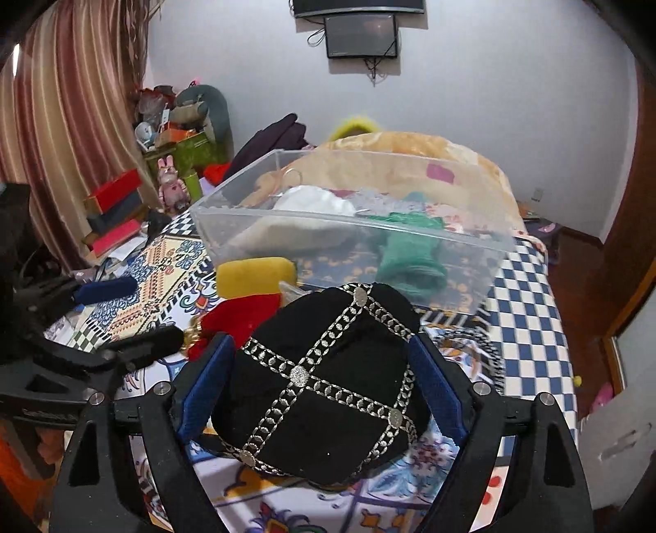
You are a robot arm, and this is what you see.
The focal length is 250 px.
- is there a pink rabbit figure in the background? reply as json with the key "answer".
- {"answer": "yes"}
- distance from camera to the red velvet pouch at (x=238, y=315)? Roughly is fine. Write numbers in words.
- one hundred sixty-one millimetres
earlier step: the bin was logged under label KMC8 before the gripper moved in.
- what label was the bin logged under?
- KMC8
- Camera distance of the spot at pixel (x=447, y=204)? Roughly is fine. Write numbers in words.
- two hundred seventy millimetres
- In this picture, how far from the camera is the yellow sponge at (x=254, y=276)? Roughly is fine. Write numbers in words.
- one hundred eighty-three millimetres
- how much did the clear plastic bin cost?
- can't tell from the photo
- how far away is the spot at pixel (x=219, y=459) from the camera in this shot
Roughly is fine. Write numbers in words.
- one hundred seventeen millimetres
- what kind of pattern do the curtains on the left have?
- The curtains have vertical stripes.
